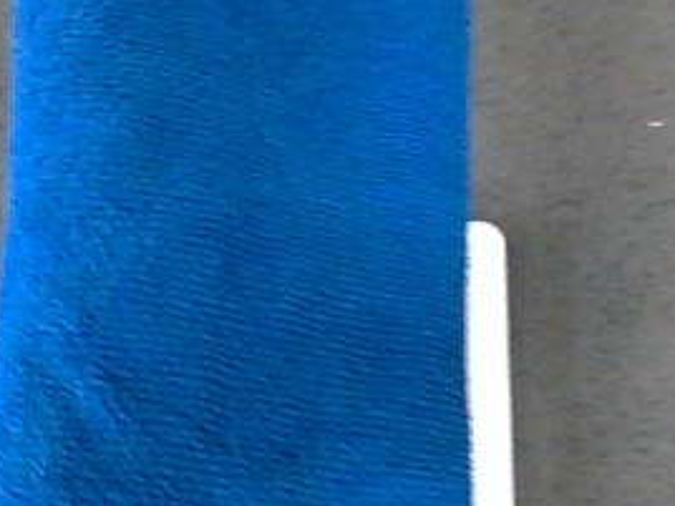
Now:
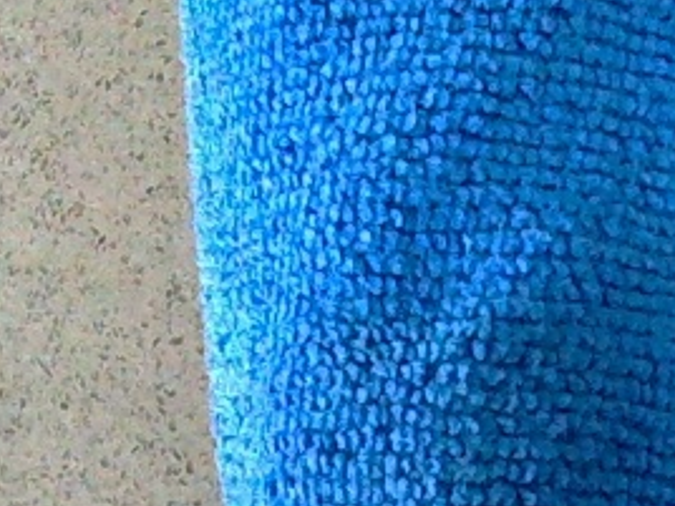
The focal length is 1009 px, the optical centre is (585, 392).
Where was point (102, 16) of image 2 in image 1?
out of view
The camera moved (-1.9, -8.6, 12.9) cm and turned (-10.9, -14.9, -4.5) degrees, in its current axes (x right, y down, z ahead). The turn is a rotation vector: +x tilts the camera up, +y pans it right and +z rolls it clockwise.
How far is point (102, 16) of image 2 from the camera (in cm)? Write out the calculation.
In image 1: out of view, so can't triangulate
Estimated depth ≈ 30.9 cm
